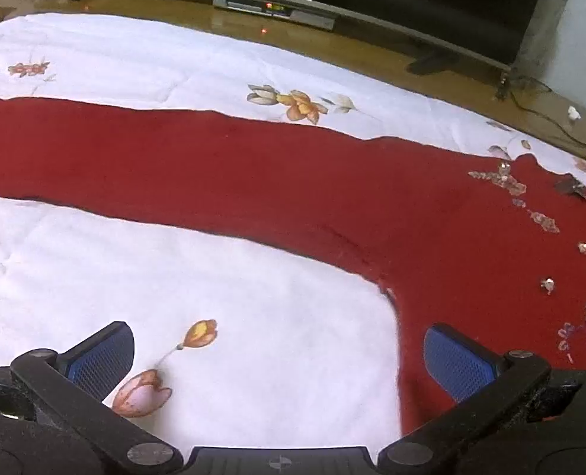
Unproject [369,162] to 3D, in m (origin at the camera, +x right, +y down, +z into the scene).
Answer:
(0.057, -0.055, 0.324)

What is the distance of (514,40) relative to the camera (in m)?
0.790

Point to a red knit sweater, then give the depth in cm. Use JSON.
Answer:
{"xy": [470, 226], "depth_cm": 30.0}

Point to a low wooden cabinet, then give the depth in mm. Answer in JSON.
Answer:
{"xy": [399, 48], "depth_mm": 880}

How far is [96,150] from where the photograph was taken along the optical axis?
0.261 meters

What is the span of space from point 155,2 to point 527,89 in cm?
90.3

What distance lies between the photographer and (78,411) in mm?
72

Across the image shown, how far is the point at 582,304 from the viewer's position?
0.263 meters

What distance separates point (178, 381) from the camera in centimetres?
17.3

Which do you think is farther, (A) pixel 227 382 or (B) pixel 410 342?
(B) pixel 410 342

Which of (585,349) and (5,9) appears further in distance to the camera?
(5,9)

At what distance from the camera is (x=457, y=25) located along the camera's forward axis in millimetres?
801

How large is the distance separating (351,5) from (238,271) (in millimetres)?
786

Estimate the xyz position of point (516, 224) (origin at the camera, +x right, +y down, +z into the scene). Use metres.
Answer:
(0.175, -0.009, 0.319)

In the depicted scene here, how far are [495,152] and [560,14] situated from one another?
753mm

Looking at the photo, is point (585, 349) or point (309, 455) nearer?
point (309, 455)

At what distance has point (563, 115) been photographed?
887 mm

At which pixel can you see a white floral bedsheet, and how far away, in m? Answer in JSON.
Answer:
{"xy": [14, 261], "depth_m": 0.191}

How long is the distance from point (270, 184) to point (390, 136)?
0.455 ft

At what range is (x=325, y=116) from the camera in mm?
379
